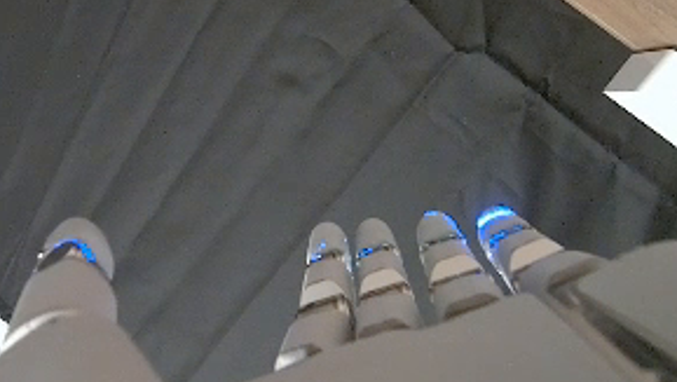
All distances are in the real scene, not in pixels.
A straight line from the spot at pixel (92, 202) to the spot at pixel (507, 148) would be 606 millimeters long.
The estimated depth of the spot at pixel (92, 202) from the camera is 778 millimeters.
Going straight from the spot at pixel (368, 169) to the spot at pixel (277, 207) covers 137 millimeters.
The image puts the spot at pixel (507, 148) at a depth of 689 millimeters.
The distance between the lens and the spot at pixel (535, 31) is 660 millimeters.
